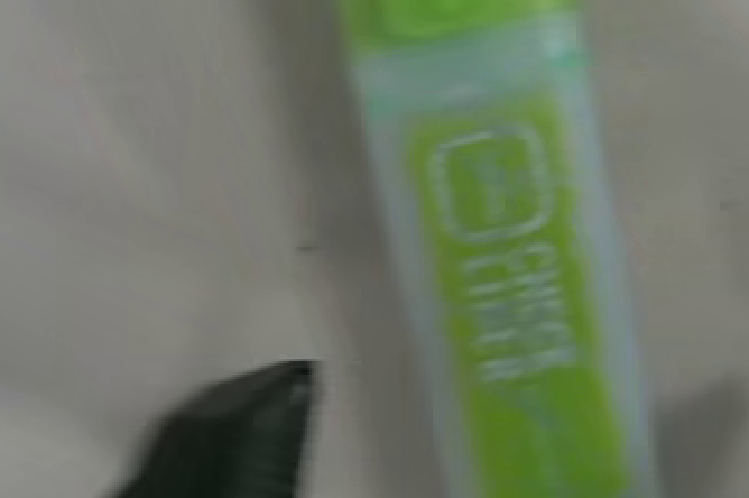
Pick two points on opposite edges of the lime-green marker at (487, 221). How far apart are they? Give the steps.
True size ≈ 2.3 cm
Edge pixels: (393, 242), (605, 195)
Size in pixels = √((605 - 393)² + (242 - 195)²) = 217 px
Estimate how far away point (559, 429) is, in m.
0.096
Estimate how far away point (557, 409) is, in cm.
9.6
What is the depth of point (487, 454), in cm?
9.8
